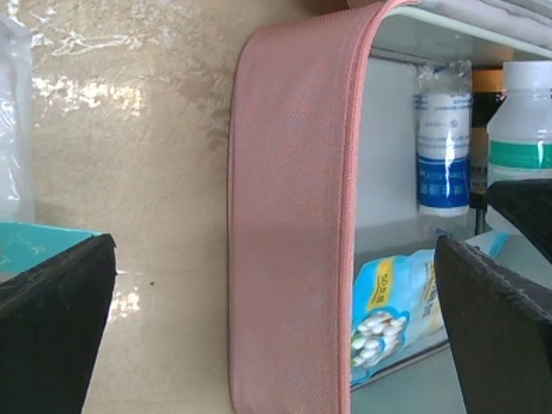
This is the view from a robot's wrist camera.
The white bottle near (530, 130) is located 21cm from the end effector's fingertips.
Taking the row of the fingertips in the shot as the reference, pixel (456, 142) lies above it.
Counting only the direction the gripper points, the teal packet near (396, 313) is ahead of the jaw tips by 7cm.
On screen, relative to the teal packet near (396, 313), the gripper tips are higher.
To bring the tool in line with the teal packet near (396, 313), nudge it right.
